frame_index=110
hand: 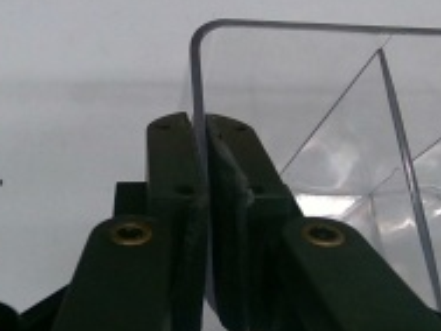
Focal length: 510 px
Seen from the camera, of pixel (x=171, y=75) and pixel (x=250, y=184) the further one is pixel (x=171, y=75).
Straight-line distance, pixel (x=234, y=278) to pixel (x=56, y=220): 113 mm.
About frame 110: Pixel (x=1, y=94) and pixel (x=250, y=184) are 149 mm apart.
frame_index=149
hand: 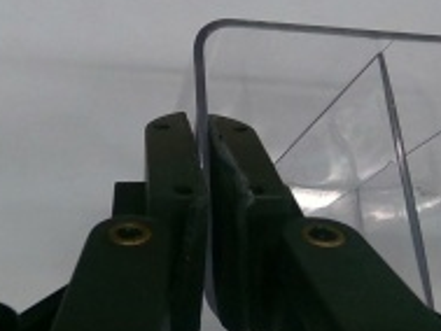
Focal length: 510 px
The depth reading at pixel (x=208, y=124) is 112 mm.
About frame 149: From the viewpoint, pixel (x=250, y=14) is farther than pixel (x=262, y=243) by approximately 151 mm.
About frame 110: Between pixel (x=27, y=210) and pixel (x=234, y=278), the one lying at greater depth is pixel (x=27, y=210).
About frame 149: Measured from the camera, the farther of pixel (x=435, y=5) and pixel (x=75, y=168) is pixel (x=435, y=5).
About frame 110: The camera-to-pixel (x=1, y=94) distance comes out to 198 mm.
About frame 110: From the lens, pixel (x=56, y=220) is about 183 mm away.
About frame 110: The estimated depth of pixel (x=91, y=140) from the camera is 198 mm.
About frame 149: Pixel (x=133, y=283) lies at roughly 64 mm from the camera.
